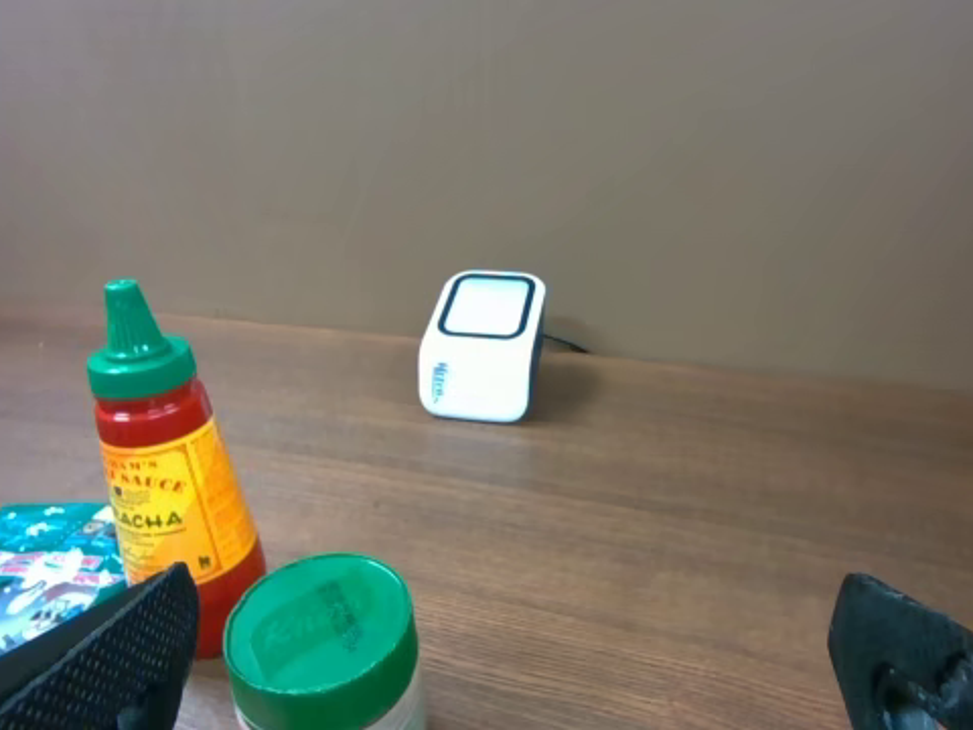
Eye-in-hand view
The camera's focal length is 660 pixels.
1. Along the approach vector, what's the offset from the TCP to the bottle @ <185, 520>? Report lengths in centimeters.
I'd say 15.7cm.
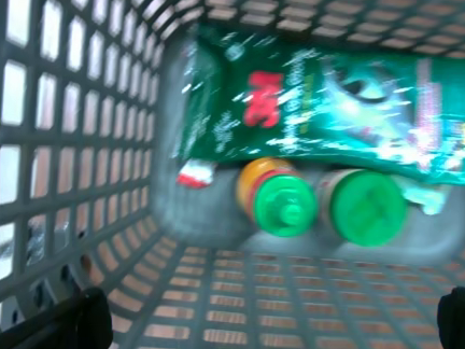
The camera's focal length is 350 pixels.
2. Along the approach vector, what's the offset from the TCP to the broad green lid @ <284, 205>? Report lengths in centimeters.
I'd say 16.4cm.
